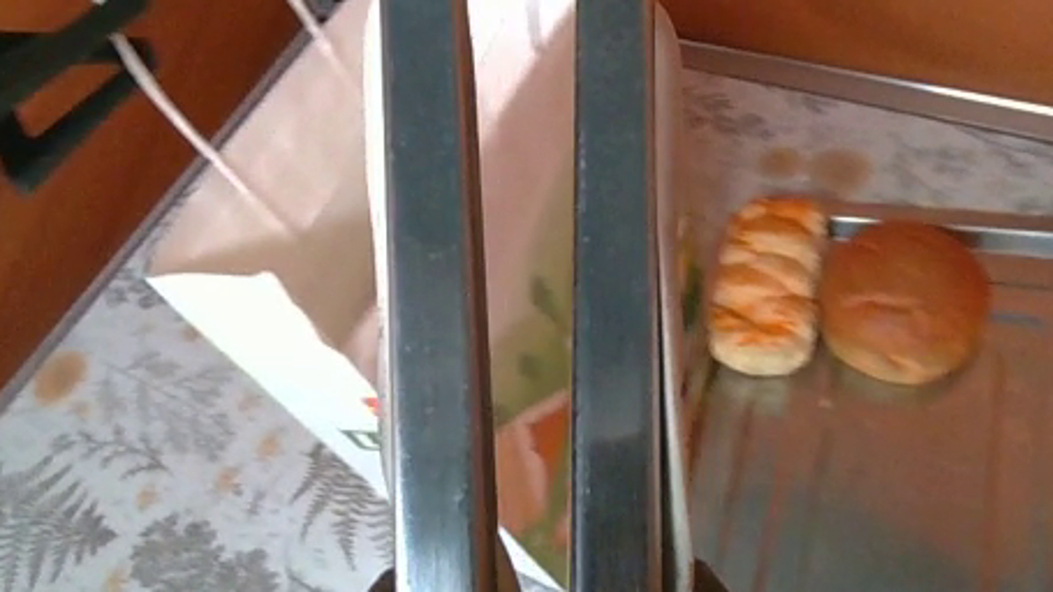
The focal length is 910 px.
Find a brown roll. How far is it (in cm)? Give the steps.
Position in the image: (903, 290)
Endpoints: (820, 302), (989, 302)
Size in the image = 989 - 820 = 169 px
True size ≈ 8.7 cm
Depth = focal length * true size / size in the image = 910 * 8.7 / 169 = 46.8 cm
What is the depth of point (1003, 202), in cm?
55.2
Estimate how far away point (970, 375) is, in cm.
50.1
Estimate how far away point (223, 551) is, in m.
0.580
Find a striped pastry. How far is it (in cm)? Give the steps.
Position in the image: (760, 317)
Endpoints: (716, 281), (815, 290)
Size in the image = sqrt((815 - 716)^2 + (290 - 281)^2) = 99 px
True size ≈ 5.6 cm
Depth = focal length * true size / size in the image = 910 * 5.6 / 99 = 51.5 cm
